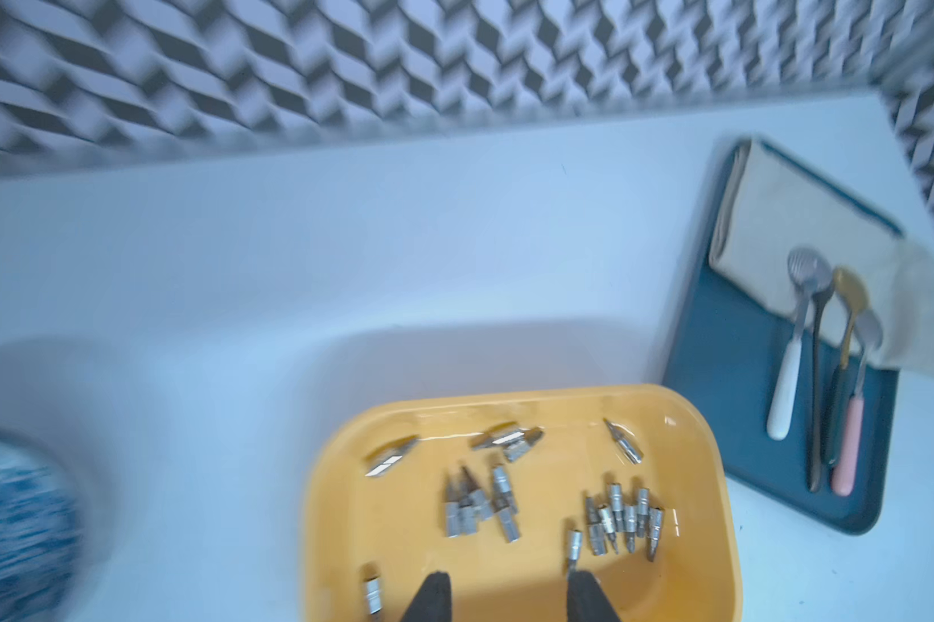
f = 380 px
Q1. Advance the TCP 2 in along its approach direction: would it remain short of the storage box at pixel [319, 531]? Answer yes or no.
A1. Yes

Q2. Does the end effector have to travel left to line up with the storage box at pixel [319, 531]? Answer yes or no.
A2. Yes

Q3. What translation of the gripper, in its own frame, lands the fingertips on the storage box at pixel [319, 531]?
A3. Left by 3.3 in, then down by 3.4 in, then forward by 3.2 in

